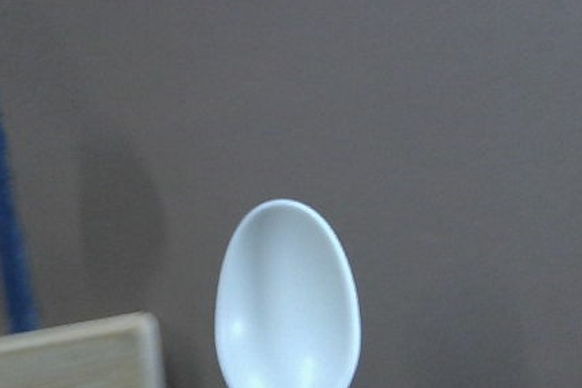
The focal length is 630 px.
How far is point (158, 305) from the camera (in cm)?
21.1
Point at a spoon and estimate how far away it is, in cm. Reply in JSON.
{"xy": [286, 302], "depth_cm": 16.2}
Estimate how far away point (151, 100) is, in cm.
21.4
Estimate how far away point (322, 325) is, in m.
0.16
